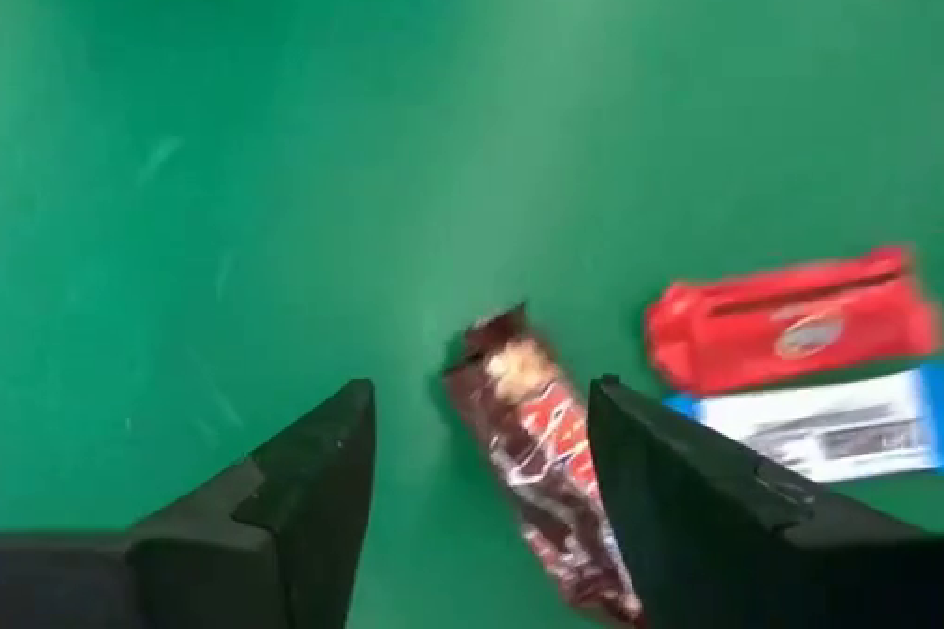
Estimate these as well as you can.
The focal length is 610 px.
### Is it the red bar seen at column 793, row 321 or the dark brown candy bar seen at column 536, row 461 that is closer to the gripper's fingertips?
dark brown candy bar

### Should the gripper be moved down or up in the picture so that it moves toward the blue-and-white bar seen at column 812, row 422?
down

### To bring the dark brown candy bar seen at column 536, row 461 to the blue-and-white bar seen at column 812, row 422, is the motion to the right or to the left in the image?
right

